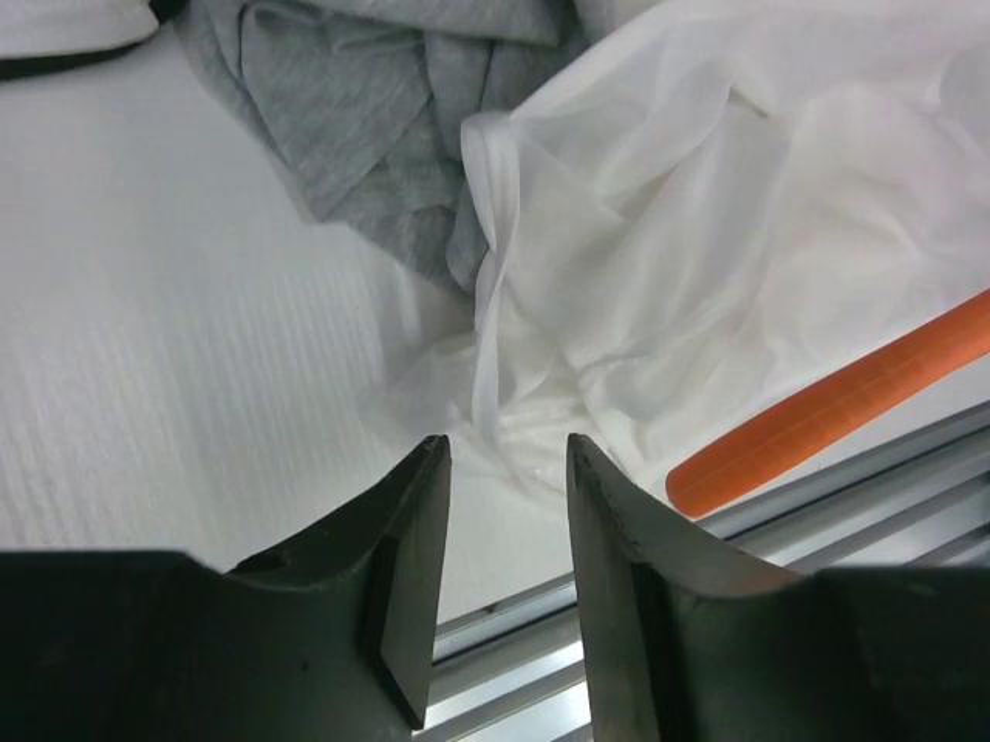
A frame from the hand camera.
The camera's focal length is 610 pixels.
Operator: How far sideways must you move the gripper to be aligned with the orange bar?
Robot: Right: 81 millimetres.
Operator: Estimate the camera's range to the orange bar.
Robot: 140 millimetres.
